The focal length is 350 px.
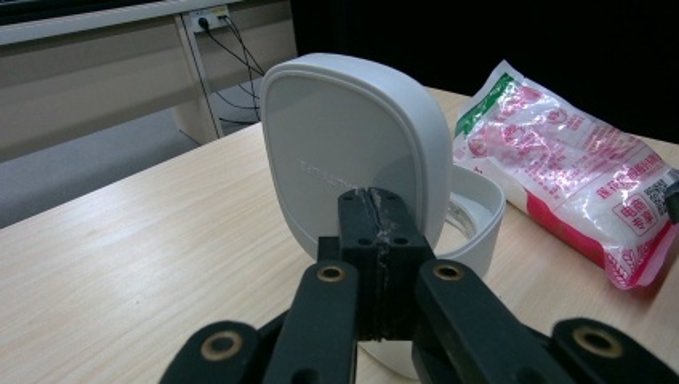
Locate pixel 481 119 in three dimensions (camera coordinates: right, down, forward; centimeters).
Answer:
(13.9, -6.9, 33.4)

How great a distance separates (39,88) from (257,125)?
1.23m

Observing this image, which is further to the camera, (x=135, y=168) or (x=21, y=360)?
(x=135, y=168)

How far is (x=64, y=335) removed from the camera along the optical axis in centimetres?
24.7

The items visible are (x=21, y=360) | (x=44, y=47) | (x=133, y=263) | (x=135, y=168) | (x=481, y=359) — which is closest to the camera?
(x=481, y=359)

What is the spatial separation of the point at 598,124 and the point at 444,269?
307 millimetres

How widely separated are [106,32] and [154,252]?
135.4 centimetres

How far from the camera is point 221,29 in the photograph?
149.7cm

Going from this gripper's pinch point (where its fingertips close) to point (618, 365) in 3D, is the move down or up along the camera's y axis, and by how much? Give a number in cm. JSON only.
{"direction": "down", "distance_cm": 1.9}

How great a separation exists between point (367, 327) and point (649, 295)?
25.2 cm

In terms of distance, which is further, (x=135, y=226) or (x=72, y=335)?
(x=135, y=226)

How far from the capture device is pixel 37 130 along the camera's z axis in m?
1.30

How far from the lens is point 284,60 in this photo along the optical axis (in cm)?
171.7

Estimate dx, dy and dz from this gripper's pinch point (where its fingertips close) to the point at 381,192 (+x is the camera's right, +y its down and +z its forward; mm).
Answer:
(4, -6, 7)

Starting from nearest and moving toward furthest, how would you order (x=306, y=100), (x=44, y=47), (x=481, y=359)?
(x=481, y=359) → (x=306, y=100) → (x=44, y=47)

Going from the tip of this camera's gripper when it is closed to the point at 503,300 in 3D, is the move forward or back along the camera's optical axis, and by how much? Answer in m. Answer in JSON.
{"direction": "forward", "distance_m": 0.127}

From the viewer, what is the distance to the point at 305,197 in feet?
0.59

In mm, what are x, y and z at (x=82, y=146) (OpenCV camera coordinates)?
(-1583, -276, 2132)

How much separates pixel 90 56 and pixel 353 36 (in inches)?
38.92

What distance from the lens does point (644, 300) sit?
0.23 meters

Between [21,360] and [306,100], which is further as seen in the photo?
[21,360]

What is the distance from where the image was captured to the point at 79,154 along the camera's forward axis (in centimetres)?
205.2

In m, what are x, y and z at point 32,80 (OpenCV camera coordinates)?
(-1.085, -0.393, 1.225)

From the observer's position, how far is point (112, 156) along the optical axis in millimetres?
1992

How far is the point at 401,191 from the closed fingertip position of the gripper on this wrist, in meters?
0.01

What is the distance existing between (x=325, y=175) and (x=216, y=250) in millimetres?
189

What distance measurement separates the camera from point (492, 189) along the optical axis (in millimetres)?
171
